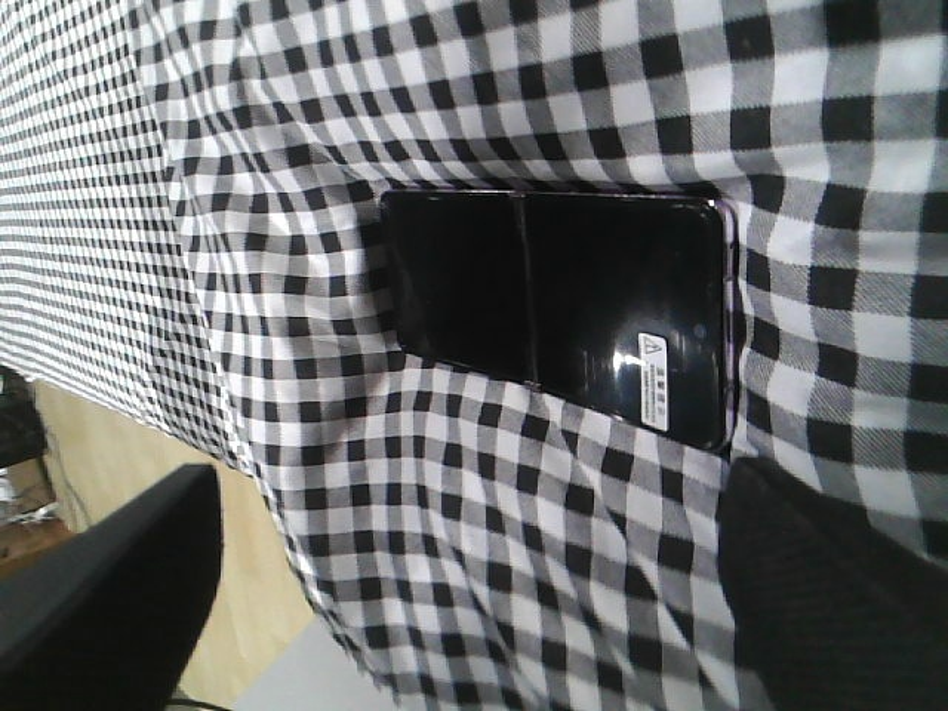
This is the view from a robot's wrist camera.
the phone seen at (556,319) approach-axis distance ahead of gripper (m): 0.140
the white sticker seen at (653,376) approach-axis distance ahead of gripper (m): 0.105
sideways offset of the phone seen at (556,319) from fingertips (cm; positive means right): 3.0
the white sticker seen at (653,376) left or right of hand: right
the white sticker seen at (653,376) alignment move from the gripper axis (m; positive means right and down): [0.056, 0.022]
